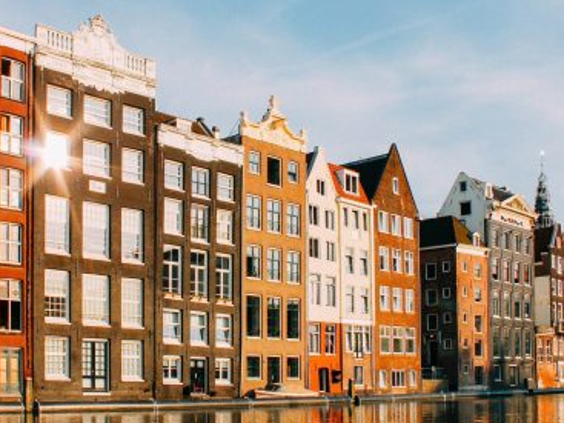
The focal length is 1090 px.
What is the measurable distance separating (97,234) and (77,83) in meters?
10.2

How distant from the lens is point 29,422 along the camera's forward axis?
5407 cm

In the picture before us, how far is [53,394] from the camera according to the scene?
67.7 m

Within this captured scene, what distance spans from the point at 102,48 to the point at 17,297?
60.9 feet

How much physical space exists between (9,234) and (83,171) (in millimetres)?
7408

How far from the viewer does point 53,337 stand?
69.2 meters

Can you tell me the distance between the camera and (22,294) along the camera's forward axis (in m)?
67.7

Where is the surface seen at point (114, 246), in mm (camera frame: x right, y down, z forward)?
(-11382, 2401, 74317)

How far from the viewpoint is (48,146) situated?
231 feet

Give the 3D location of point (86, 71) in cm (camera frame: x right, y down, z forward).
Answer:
(-1312, -940, 7345)

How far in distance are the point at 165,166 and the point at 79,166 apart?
8715 millimetres

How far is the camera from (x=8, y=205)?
67737mm

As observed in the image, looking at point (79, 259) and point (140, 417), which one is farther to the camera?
point (79, 259)

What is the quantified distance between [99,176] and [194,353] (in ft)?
49.6

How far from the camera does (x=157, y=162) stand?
78.5 metres

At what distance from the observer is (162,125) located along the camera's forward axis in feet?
259

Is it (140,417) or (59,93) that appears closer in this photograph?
(140,417)

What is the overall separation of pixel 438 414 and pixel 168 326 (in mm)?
21292

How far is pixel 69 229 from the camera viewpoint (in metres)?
71.4

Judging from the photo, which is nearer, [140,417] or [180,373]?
[140,417]

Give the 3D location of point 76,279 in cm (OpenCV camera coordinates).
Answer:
(-1338, 439, 7108)
